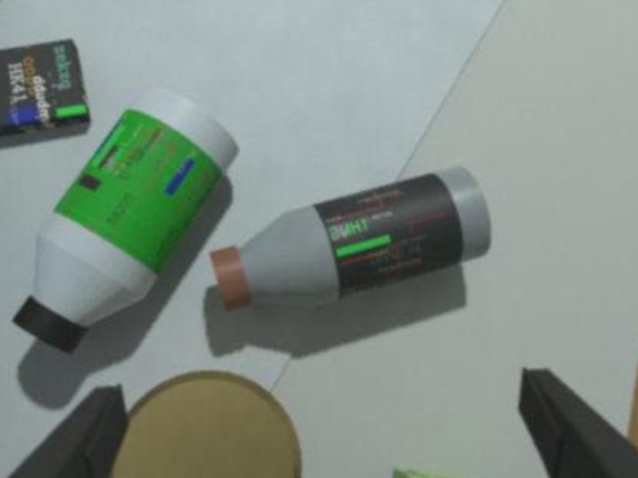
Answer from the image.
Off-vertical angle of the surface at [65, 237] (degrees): 71
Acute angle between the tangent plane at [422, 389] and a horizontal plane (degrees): 0
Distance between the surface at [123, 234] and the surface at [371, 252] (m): 0.11
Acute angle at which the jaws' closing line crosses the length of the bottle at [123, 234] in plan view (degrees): 58
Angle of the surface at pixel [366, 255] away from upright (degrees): 65
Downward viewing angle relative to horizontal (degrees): 76
